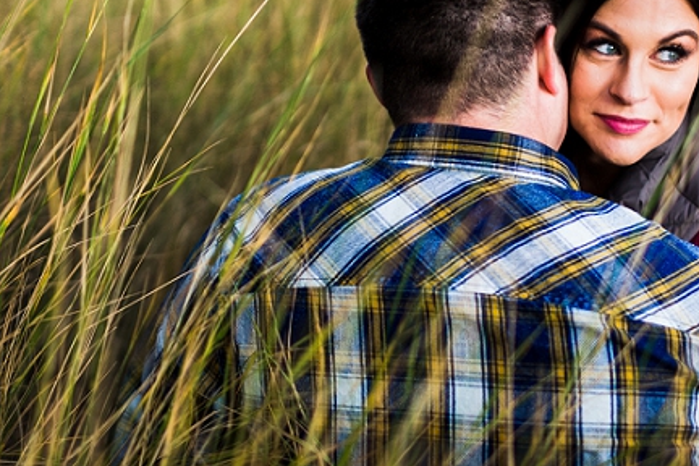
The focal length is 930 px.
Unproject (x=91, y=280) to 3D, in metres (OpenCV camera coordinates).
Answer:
(-0.35, 0.06, 1.30)

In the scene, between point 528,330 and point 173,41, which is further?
point 173,41

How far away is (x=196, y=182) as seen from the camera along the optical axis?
8.61 ft

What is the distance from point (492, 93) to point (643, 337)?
0.40 meters

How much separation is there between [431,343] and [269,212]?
1.04 feet

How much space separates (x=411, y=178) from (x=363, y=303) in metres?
0.19

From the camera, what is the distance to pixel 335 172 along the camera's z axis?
1383mm

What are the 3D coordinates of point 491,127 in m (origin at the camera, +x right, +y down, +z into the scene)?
(0.20, -0.15, 1.33)

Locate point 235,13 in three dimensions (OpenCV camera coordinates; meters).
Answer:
(-0.39, -0.76, 3.20)

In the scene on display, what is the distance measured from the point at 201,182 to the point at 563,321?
1644 mm

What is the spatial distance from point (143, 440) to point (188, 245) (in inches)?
49.5

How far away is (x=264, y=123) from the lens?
111 inches

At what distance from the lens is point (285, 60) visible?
3.03 meters

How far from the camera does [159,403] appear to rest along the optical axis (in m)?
1.34

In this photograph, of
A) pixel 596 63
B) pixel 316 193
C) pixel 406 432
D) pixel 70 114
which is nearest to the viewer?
pixel 406 432

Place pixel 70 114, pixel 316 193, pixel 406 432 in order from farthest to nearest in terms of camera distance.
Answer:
1. pixel 70 114
2. pixel 316 193
3. pixel 406 432

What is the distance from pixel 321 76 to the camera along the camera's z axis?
3.04 meters

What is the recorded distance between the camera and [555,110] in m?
1.39

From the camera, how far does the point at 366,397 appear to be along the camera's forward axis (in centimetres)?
126

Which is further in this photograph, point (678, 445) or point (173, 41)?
point (173, 41)

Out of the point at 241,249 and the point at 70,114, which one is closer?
the point at 241,249

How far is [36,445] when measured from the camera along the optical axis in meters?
1.13

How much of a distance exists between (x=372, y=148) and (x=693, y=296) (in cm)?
166
